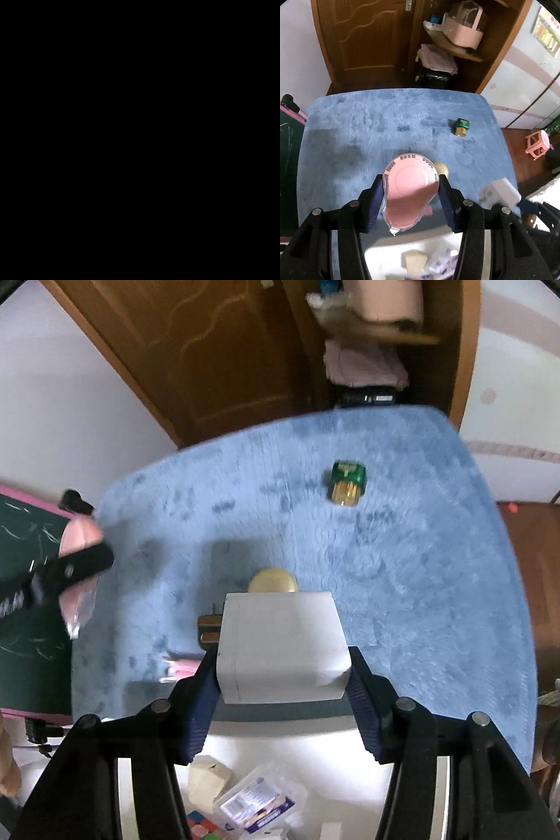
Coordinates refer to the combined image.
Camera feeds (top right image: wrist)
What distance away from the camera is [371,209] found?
2.73 inches

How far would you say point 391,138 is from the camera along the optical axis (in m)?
0.330

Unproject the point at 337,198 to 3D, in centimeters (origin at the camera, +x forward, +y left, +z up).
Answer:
(23.9, 18.8, -13.5)

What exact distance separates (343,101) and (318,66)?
0.969m

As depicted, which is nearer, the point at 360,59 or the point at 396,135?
the point at 396,135

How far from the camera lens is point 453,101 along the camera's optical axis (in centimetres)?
42.7

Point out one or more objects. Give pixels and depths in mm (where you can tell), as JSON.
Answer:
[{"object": "wooden door", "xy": [367, 38], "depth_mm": 831}, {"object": "pink stool", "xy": [538, 144]}, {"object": "blue plush table", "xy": [356, 133], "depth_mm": 317}]

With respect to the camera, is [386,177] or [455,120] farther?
[455,120]

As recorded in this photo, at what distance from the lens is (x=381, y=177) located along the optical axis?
4.13 inches

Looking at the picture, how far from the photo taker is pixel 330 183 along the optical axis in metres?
0.250

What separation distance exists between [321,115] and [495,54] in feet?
2.692

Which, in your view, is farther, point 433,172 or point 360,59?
point 360,59

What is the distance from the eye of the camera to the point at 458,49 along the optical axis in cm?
59.2

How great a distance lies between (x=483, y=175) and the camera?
33.0 centimetres

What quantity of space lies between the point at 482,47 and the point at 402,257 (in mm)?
981

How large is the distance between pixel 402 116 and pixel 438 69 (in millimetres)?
688

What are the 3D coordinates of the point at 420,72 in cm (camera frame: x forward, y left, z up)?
(99.9, -1.2, 55.7)

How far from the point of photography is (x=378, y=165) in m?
0.294
